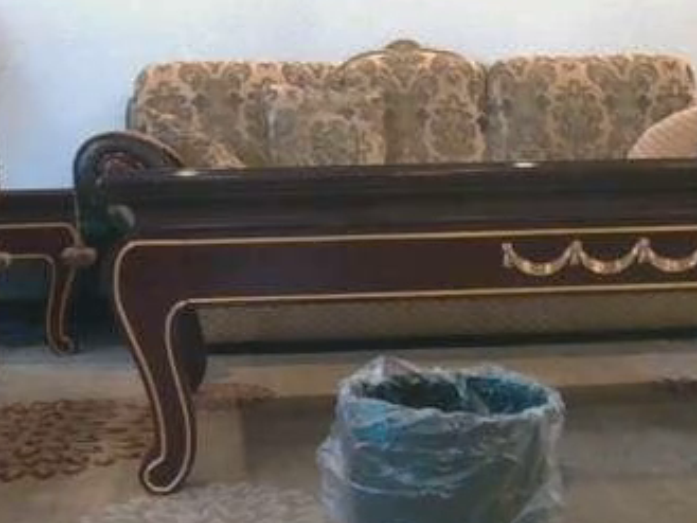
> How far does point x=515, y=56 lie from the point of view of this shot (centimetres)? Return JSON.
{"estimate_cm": 352}
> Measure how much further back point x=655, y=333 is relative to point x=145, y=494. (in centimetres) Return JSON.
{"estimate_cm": 145}
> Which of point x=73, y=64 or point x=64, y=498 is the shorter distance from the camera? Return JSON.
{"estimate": "point x=64, y=498"}
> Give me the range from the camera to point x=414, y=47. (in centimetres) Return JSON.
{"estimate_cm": 331}
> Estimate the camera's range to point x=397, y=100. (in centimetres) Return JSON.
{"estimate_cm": 315}
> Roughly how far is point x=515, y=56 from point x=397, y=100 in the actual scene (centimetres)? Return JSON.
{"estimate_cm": 65}
